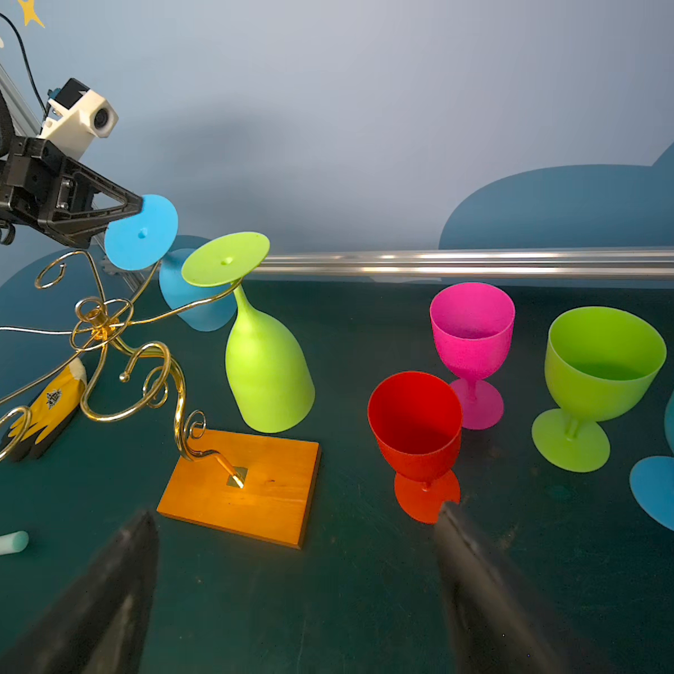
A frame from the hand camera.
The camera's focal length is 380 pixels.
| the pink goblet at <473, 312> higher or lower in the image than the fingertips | Higher |
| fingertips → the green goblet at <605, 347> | 42.4 cm |
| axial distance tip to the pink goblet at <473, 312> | 33.6 cm |
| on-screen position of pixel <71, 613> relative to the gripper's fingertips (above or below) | Below |
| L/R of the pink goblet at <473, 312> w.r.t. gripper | Right |
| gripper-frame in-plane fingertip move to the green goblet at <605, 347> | Right: 31.9 cm and down: 11.4 cm |
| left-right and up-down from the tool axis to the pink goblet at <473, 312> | Right: 22.4 cm and down: 11.8 cm |
